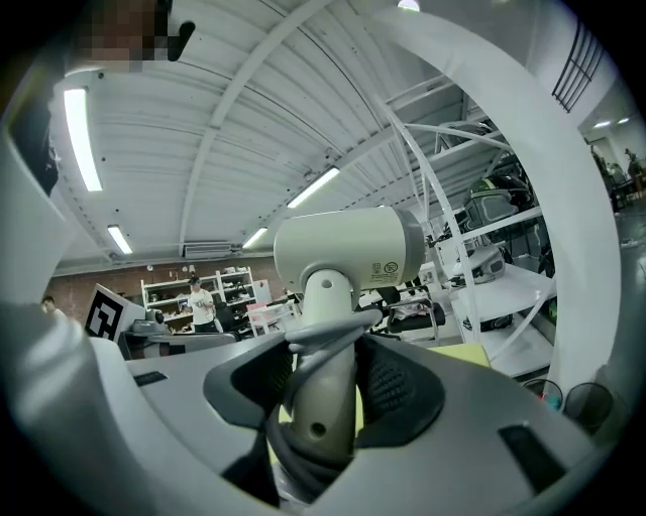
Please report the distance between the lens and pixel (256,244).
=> about 16.4 ft
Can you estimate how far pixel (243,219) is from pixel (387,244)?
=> about 13.1 ft
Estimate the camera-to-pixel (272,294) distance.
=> about 16.7 ft
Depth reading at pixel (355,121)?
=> about 5.4 ft
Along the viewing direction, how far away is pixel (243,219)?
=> about 11.1 ft
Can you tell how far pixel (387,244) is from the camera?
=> about 0.3 ft
